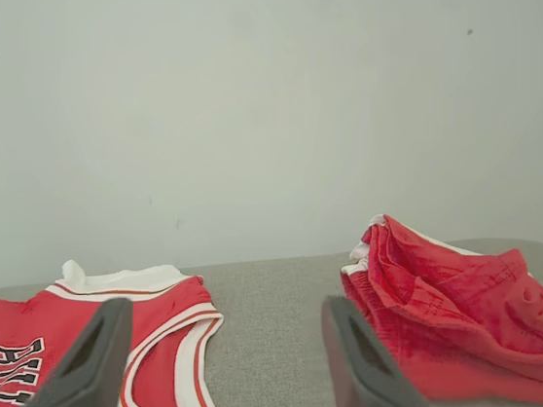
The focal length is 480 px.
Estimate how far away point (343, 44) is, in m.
0.550
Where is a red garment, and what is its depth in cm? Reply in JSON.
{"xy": [482, 335], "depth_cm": 27.0}
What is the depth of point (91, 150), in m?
0.601
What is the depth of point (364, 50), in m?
0.552
